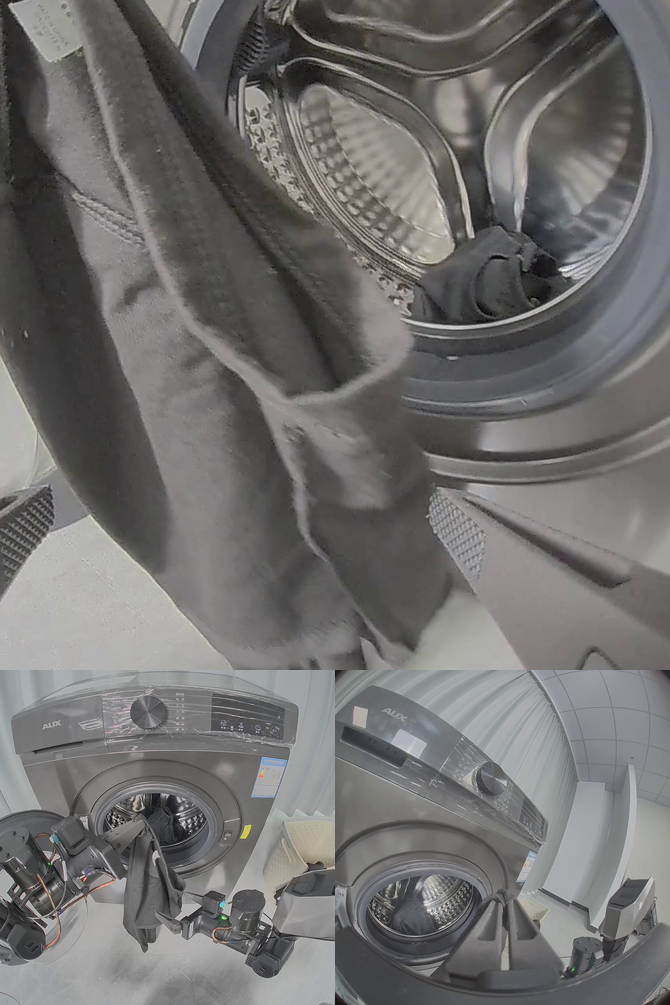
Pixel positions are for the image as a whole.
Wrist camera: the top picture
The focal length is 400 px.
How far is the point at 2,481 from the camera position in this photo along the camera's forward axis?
1.009 feet

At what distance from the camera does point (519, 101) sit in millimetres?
379

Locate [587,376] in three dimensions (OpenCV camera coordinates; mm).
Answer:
(146, 26, 224)

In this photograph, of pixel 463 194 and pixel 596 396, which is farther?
pixel 463 194

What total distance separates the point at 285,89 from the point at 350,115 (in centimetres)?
10.2

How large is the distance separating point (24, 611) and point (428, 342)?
0.767m

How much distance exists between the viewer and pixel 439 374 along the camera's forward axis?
0.306 m

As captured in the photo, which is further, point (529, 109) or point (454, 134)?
point (454, 134)

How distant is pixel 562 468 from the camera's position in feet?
0.880

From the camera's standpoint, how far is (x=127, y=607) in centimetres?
49.4

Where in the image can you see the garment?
[170,317]

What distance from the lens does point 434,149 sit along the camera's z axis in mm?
451

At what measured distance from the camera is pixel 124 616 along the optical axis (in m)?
0.481

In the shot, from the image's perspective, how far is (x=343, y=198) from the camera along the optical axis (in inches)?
22.23

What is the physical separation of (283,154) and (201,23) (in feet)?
1.129

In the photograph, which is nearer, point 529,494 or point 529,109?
point 529,494

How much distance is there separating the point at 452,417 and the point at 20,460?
388 mm

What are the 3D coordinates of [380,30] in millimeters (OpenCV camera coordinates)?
(70, -343, 397)
